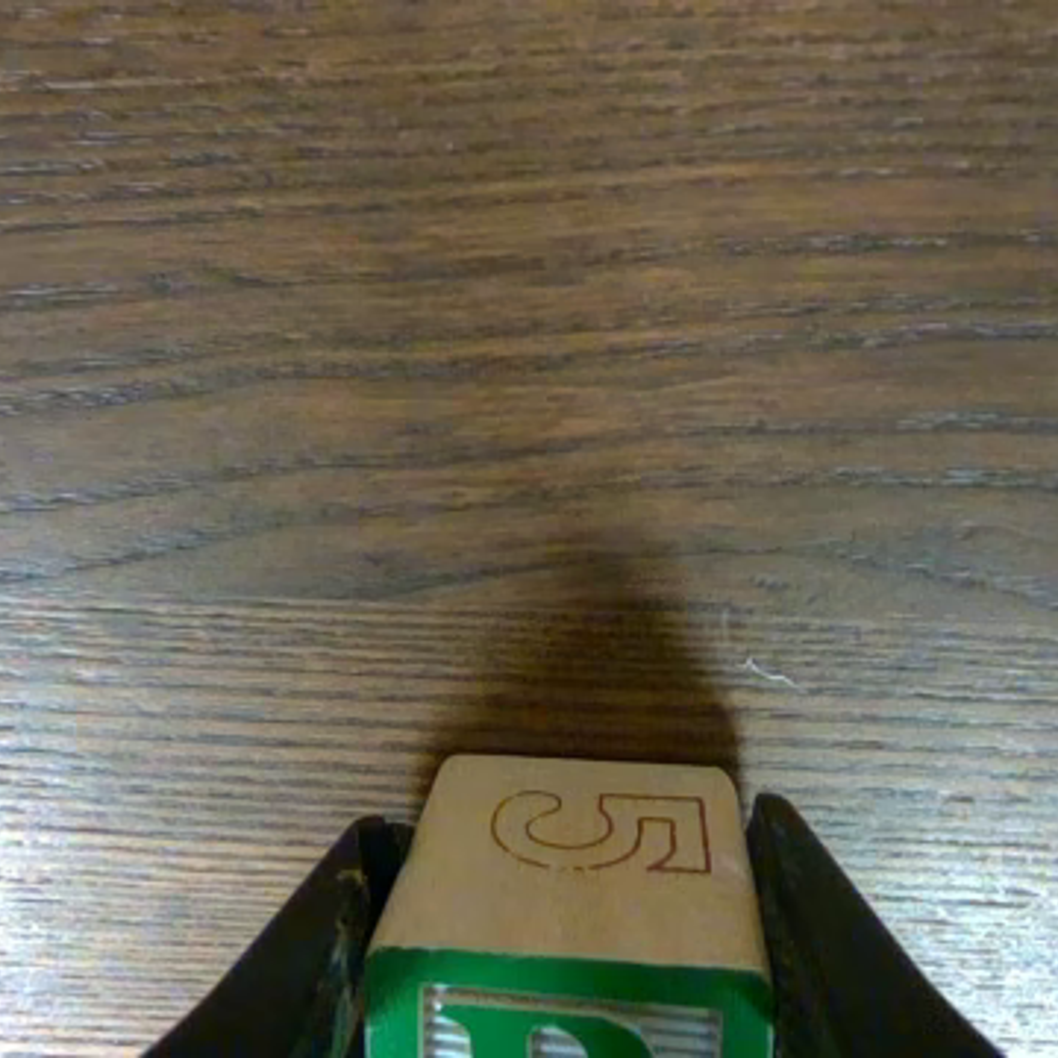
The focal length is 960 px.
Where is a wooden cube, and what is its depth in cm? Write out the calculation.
Position in the image: (568, 930)
Edge pixels: (389, 906), (756, 906)
Span in the image = 756 - 389 = 367 px
True span ≈ 3.0 cm
Depth = focal length × true span / span in the image = 960 × 3.0 / 367 = 7.8 cm
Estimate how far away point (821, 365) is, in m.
0.093
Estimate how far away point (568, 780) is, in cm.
9.4
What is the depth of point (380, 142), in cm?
8.8
